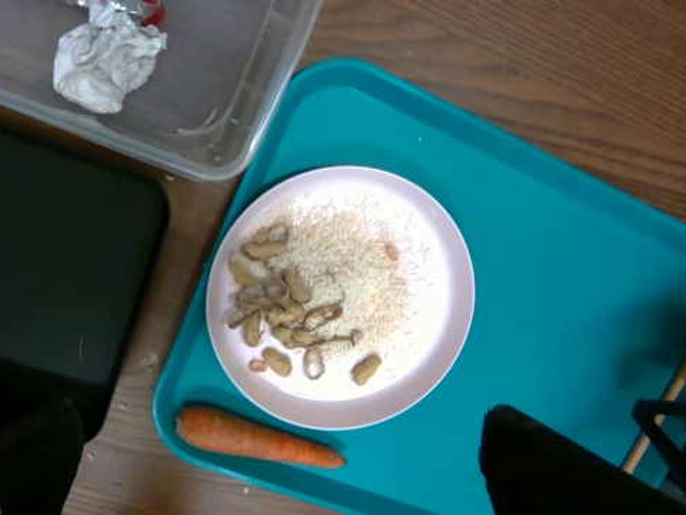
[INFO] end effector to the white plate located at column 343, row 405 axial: 7 in
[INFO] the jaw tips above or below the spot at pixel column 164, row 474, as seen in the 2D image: above
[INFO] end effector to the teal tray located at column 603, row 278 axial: 10 in
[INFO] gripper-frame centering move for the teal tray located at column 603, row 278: right 10 in, then down 4 in
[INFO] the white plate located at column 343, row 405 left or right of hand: right
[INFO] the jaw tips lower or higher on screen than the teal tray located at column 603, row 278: lower
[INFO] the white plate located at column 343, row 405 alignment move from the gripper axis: right 2 in, then down 7 in
